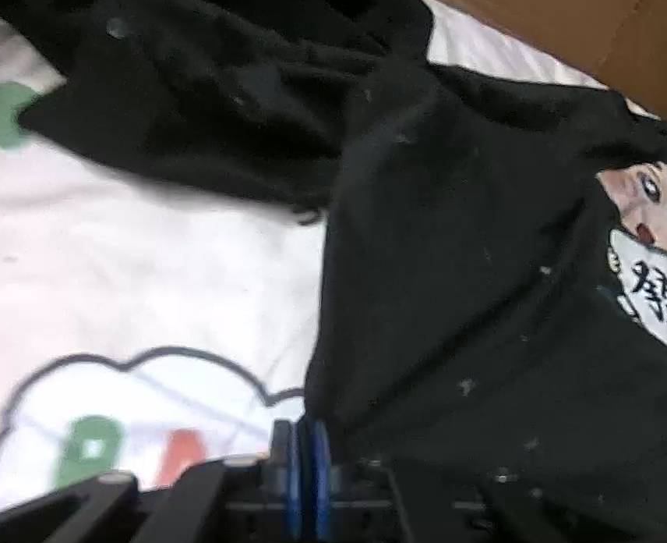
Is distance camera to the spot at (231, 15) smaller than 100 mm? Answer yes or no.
no
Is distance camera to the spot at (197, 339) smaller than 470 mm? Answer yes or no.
yes
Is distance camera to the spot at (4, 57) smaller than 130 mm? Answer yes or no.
no
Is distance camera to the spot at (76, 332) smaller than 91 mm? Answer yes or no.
no
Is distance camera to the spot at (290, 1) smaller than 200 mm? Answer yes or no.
no
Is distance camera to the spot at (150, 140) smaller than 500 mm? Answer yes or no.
yes
